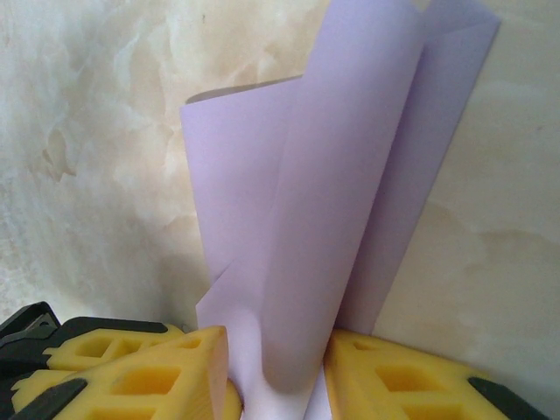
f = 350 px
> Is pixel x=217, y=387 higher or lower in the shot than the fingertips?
lower
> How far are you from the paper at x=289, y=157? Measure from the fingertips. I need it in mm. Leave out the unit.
52
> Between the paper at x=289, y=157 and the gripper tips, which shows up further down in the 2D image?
the gripper tips
